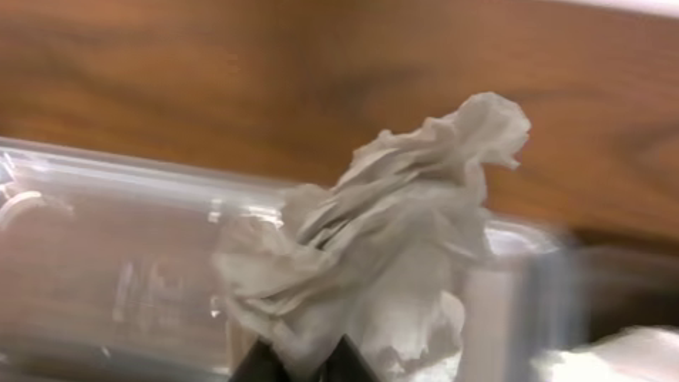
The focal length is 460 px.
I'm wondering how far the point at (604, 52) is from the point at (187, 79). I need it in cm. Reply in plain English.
Somewhere around 29.2 cm.

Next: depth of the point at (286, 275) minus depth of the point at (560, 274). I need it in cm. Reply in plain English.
I'd say -23.3 cm.

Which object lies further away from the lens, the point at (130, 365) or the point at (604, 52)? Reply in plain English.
The point at (604, 52) is further.

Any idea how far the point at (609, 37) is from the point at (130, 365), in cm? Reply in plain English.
I'd say 39.2 cm.

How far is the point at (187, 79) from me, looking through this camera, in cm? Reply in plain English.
30.5 cm, roughly.

